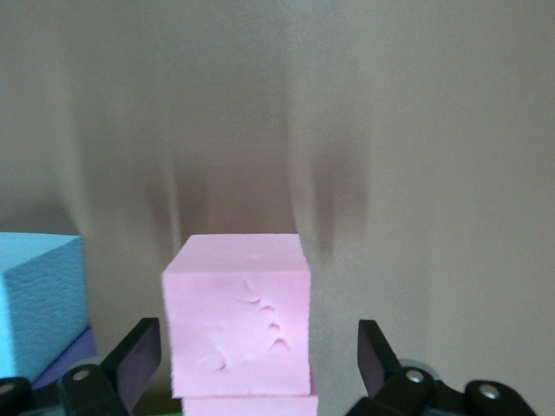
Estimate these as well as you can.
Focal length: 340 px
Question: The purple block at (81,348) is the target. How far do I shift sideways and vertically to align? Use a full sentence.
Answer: In the plane normal to the approach direction, the tool must move to align with the purple block at (81,348) by 10.6 cm left and 2.1 cm down.

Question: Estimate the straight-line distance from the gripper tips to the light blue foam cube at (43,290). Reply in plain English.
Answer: Straight-line range from the fingertips to the light blue foam cube at (43,290): 10.9 cm.

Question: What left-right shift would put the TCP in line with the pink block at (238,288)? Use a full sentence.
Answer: Seen from the wrist camera, the pink block at (238,288) is offset from the fingertips by 0.6 cm left.

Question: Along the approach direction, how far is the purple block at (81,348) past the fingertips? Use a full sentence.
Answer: The forward offset of the purple block at (81,348) from the gripper's fingertips along the tool axis is 3.0 cm.

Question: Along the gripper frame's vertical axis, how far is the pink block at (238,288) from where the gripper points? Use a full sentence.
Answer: The vertical component of the pink block at (238,288)'s offset from the gripper axis, in the wrist image, is 3.5 cm up.

